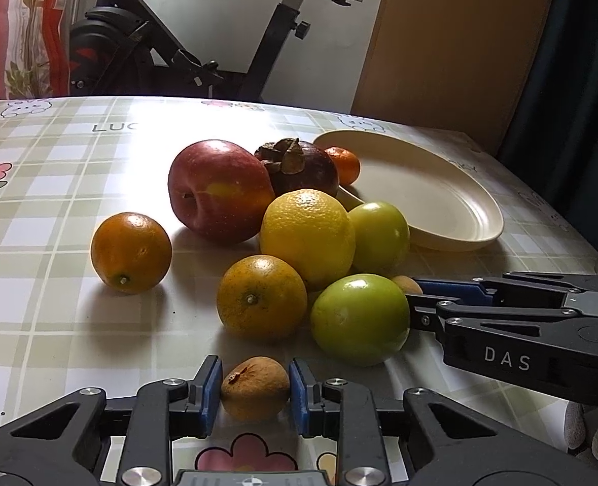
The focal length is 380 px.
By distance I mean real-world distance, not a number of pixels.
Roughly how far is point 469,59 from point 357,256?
60.6cm

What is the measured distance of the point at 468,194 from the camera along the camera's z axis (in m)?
0.381

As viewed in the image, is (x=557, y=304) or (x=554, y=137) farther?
(x=554, y=137)

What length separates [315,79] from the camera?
1.321 metres

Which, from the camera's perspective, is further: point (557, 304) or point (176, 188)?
point (176, 188)

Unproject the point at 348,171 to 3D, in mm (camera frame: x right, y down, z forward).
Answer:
(43, -62, 323)

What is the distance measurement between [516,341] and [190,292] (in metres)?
0.164

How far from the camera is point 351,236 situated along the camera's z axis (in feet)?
0.682

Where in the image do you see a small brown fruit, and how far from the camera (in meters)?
(254,392), 0.129 meters

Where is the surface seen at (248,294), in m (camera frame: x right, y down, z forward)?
(-0.022, 0.023, 0.164)

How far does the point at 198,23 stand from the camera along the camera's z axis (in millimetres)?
1210

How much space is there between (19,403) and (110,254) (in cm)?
8.4

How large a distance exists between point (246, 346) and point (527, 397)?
0.592ft

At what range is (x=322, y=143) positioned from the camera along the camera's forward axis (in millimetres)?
363

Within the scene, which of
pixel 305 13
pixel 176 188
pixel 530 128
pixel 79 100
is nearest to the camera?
pixel 176 188

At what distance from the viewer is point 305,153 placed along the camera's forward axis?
0.818 ft

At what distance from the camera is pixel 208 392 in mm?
109

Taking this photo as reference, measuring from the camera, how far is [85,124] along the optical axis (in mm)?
353

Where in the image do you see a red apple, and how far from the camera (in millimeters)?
(218, 189), 208 millimeters
